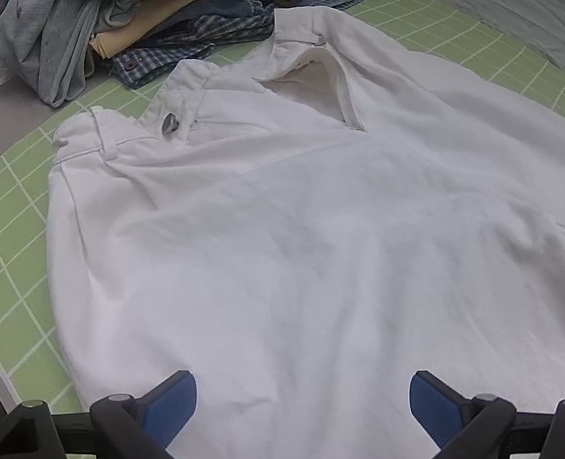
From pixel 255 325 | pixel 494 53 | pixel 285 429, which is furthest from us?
pixel 494 53

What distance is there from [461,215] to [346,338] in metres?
0.107

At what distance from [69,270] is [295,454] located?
0.163m

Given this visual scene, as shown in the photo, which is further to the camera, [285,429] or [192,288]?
[192,288]

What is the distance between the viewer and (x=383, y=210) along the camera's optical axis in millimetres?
240

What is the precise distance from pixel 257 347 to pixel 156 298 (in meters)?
0.065

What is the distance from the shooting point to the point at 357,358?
0.190 metres

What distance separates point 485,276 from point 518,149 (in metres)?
0.155

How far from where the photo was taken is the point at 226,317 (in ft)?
0.684

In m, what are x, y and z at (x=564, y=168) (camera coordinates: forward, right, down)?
(0.284, 0.245, -0.062)

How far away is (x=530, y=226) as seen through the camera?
211 mm

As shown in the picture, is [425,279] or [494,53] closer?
[425,279]

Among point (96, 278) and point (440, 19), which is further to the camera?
point (440, 19)

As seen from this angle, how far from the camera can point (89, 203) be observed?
237mm

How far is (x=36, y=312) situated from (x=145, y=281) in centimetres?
9.1

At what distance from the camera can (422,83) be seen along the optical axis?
0.322m

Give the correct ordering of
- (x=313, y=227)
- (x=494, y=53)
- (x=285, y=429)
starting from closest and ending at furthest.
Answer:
(x=285, y=429) → (x=313, y=227) → (x=494, y=53)

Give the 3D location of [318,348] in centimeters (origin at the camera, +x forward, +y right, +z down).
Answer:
(19.5, 1.8, 6.0)

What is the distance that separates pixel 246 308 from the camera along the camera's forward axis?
8.31 inches

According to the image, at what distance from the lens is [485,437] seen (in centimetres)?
7.0

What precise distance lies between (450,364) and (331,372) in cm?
6.2

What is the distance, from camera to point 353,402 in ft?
0.584

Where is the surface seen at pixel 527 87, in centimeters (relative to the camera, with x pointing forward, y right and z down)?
(39.7, 29.2, -18.3)
